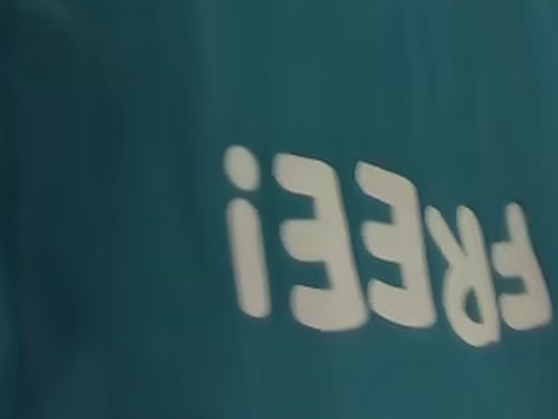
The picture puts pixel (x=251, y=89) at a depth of 13.6 inches.
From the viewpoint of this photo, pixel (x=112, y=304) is 11.2 inches away.
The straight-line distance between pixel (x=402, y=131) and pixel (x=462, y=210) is 1.5 inches.
